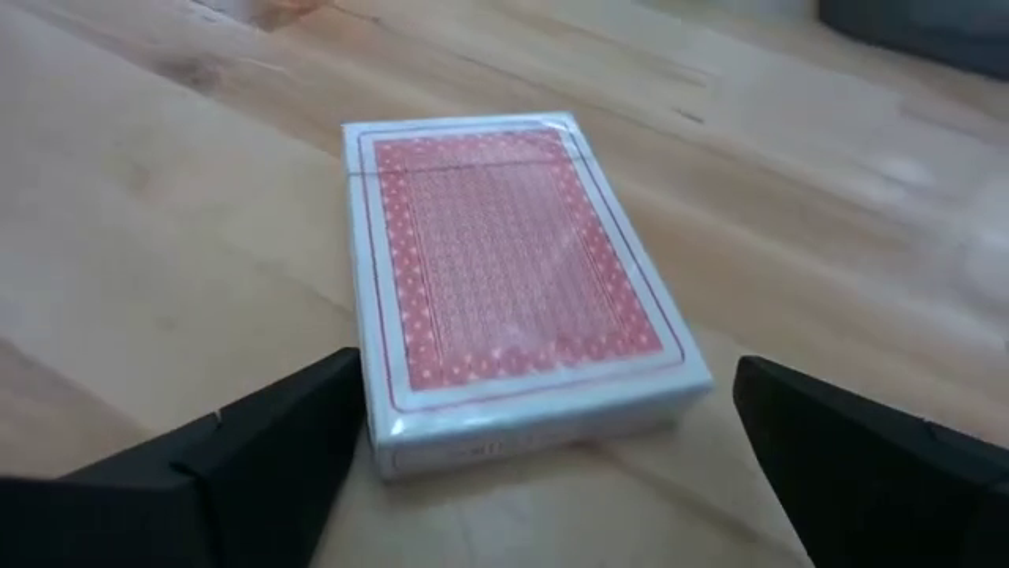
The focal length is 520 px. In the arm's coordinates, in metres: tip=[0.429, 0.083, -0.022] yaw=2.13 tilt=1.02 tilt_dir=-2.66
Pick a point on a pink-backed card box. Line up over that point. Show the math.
Pink-backed card box: at (530, 349)
Spot straight below the gripper: (556, 375)
Offset right in the picture ≈ -0.009 m
Offset up in the picture ≈ -0.007 m (measured in the arm's xy plane; from this camera angle, the point appears above the landing spot)
Picture right, in the arm's axes = (cos(yaw), sin(yaw)) = (cos(2.13), sin(2.13)) = (-0.531, 0.848)
Picture up, in the arm's axes = (-sin(yaw), cos(yaw)) = (-0.848, -0.531)
Move = offset right × picture right + offset up × picture up = -0.009 × (-0.531, 0.848) + (-0.007) × (-0.848, -0.531) = (0.011, -0.004) m
Target = tip + move = (0.429, 0.083) + (0.011, -0.004) = (0.440, 0.079) m
Length of the move = √(0.011² + (-0.004)²) = 0.012 m
Lined up already (within 0.02 m)? 0.012 < 0.02, so yes
